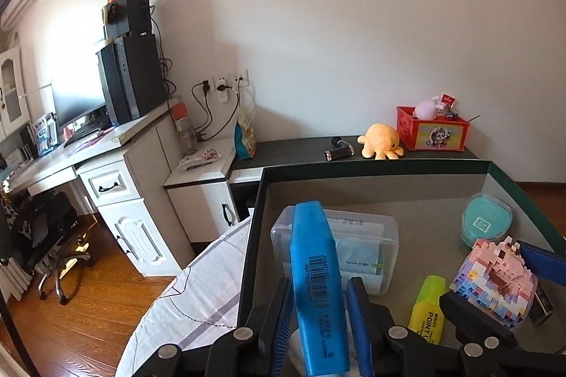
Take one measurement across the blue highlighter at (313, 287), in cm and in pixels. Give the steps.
Physical size ~ 2.2 cm
Edge pixels: (293, 290), (341, 285)
Apparent size = sqrt((341 - 293)**2 + (290 - 285)**2) = 48 px
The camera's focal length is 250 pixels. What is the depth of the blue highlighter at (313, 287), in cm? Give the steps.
Distance = focal length * physical size / apparent size = 250 * 2.2 / 48 = 11.5 cm
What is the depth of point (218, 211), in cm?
103.2
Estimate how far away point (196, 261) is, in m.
0.234
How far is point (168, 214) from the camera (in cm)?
96.7
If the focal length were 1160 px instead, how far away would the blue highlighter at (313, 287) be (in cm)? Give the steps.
Distance = focal length * physical size / apparent size = 1160 * 2.2 / 48 = 53.2 cm
